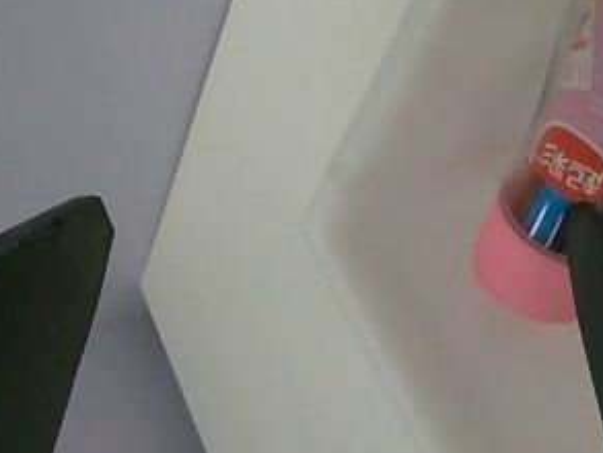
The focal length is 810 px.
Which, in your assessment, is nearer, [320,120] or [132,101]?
[320,120]

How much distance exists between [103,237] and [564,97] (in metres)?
0.118

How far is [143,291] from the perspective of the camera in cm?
75.7

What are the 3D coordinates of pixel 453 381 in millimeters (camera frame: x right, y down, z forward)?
(45, 45, 243)

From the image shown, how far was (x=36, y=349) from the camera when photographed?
12.7 cm

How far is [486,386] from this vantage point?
0.804ft

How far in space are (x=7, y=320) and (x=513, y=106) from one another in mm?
178

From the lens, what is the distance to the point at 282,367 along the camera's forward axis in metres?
0.514

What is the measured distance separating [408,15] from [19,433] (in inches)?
5.18

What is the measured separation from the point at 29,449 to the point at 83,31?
13.67 inches

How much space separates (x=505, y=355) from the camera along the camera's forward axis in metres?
0.252

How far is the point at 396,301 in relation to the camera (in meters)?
0.254

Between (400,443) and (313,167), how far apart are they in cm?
14.3

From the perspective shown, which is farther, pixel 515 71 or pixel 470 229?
pixel 470 229

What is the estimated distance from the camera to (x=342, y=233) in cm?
26.0

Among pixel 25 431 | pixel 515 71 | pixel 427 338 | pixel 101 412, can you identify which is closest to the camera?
pixel 25 431

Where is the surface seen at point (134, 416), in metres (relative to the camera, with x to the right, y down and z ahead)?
(-0.145, 0.165, 0.753)

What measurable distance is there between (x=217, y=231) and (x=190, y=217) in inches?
1.90

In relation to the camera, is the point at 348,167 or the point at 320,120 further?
the point at 320,120

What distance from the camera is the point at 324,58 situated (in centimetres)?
38.6

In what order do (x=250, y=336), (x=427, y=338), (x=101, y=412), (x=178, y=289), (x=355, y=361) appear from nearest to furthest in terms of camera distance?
(x=427, y=338)
(x=355, y=361)
(x=250, y=336)
(x=178, y=289)
(x=101, y=412)

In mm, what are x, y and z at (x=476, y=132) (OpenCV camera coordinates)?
(56, -30, 252)

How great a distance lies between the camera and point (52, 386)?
134 mm
